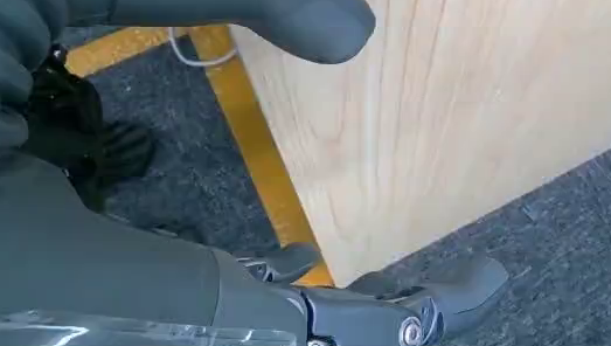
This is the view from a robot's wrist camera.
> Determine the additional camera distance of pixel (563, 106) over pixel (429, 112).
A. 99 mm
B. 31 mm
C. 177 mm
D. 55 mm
A
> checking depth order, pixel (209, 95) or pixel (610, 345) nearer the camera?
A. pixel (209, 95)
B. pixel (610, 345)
B
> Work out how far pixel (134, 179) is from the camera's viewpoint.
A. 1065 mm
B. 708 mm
B
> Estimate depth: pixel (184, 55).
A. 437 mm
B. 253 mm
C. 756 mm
C
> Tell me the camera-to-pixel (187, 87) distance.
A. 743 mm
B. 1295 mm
A
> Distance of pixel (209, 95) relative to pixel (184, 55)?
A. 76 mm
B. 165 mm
A
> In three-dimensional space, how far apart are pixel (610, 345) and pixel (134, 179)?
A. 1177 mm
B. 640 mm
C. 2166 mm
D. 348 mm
B
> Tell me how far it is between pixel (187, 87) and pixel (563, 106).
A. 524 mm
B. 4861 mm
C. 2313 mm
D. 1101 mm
A
